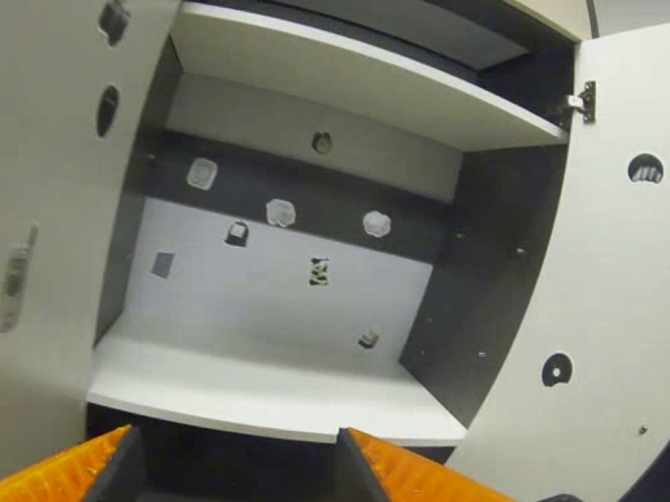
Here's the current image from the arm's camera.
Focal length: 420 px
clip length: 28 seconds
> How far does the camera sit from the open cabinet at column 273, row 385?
47.1 centimeters
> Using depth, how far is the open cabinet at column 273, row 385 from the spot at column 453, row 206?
45.9 centimeters
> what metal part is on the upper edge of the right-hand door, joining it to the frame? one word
hinge
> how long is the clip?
28 seconds
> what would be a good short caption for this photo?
a gripper with orange fingers faces an open, mostly empty cupboard with white shelves and dark sides.
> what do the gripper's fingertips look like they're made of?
soft rubber or silicone
